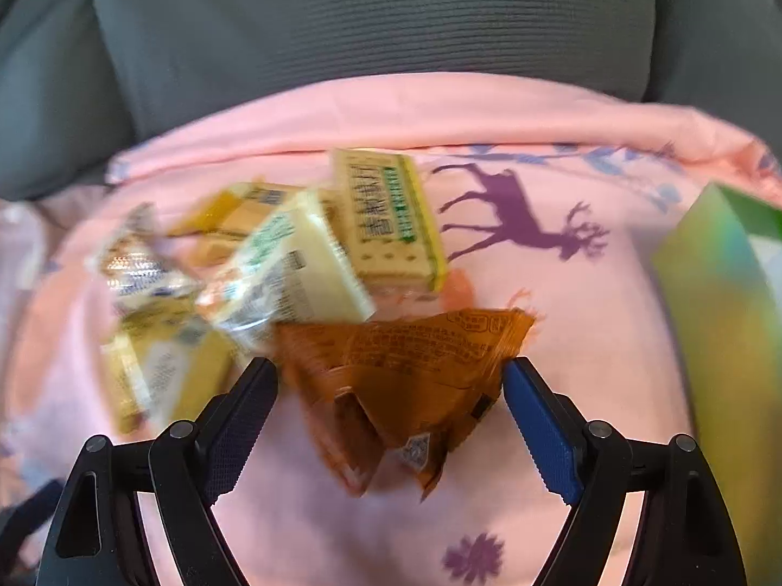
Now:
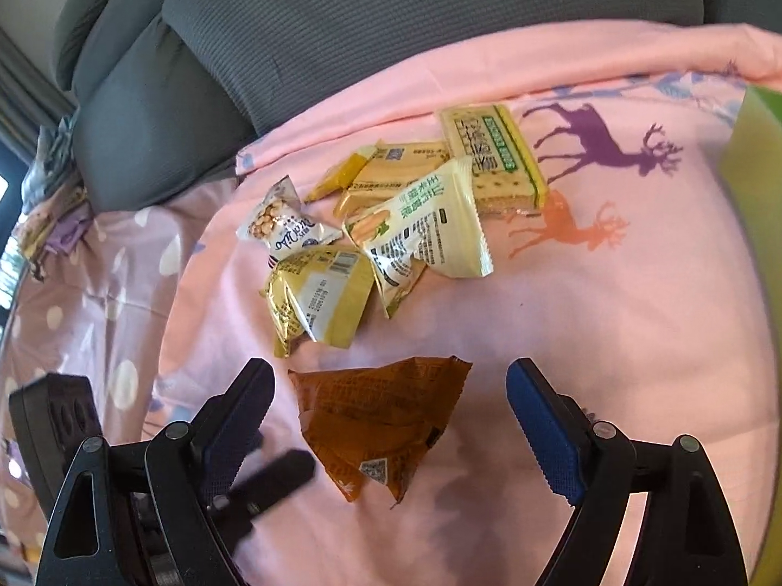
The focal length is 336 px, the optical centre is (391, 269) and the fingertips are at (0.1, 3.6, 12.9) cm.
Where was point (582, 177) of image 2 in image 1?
[493, 256]
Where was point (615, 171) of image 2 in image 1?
[532, 252]
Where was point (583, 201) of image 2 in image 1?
[491, 286]
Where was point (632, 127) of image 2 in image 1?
[556, 201]
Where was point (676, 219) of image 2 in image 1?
[598, 313]
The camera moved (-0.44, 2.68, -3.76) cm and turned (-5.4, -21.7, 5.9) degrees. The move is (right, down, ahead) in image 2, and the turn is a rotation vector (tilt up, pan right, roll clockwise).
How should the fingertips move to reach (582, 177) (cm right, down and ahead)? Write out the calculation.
Match in image 1: (493, 256)
Lens distortion: too large to triangulate
Depth ≈ 18.2 cm
Right of the camera ≈ 12.1 cm
Down from the camera ≈ -5.9 cm
Offset = (right, down, depth) − fingertips = (12.1, -5.9, 18.2) − (0.1, 3.6, 12.9) = (12.0, -9.5, 5.3) cm
Between the fingers? no
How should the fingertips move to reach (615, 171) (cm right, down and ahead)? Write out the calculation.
Match in image 1: (532, 252)
Lens distortion: too large to triangulate
Depth ≈ 17.3 cm
Right of the camera ≈ 14.3 cm
Down from the camera ≈ -6.3 cm
Offset = (right, down, depth) − fingertips = (14.3, -6.3, 17.3) − (0.1, 3.6, 12.9) = (14.2, -9.9, 4.4) cm
Between the fingers? no
